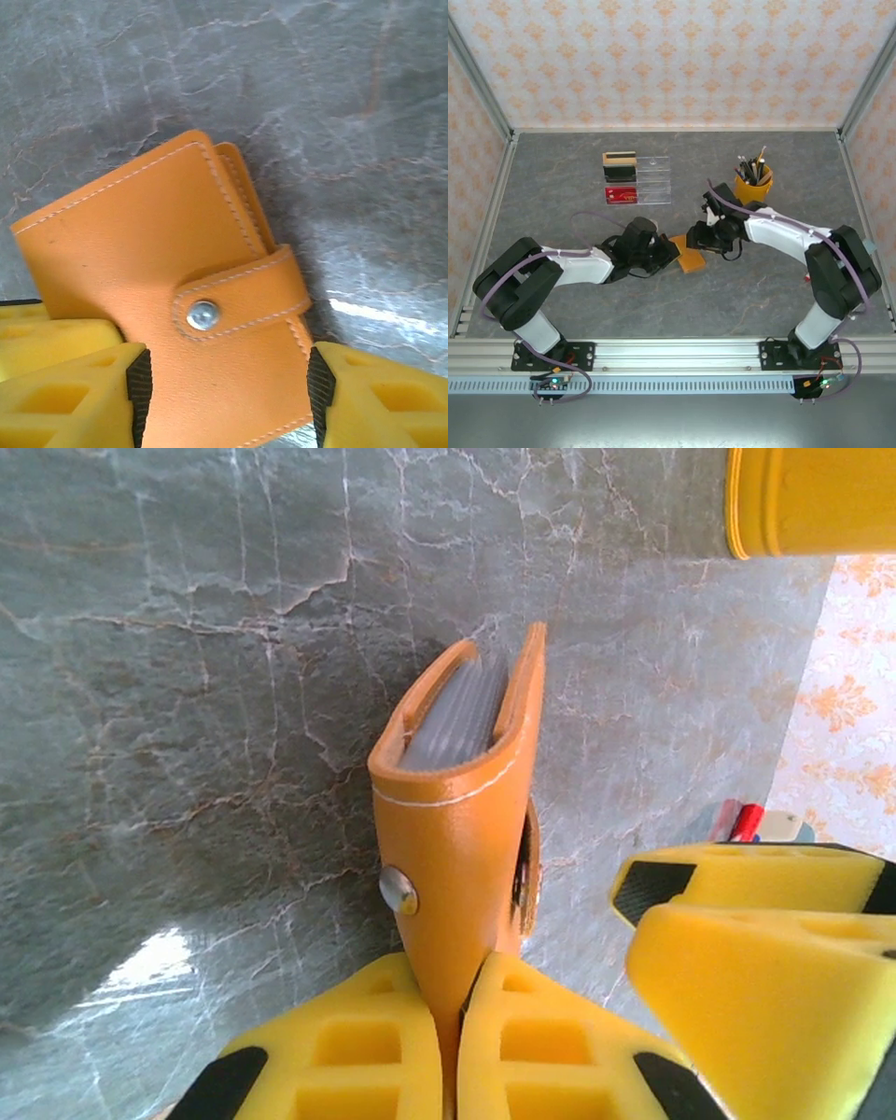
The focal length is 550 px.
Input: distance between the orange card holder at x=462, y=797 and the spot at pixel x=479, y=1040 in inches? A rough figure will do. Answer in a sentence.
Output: The Euclidean distance from the orange card holder at x=462, y=797 to the spot at pixel x=479, y=1040 measures 1 in.
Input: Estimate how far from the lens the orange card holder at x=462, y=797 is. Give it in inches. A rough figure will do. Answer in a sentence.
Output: Looking through the camera, the orange card holder at x=462, y=797 is about 3 in away.
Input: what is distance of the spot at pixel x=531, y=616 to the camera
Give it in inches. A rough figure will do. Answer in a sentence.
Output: Along the camera's viewing axis, the spot at pixel x=531, y=616 is 6 in out.
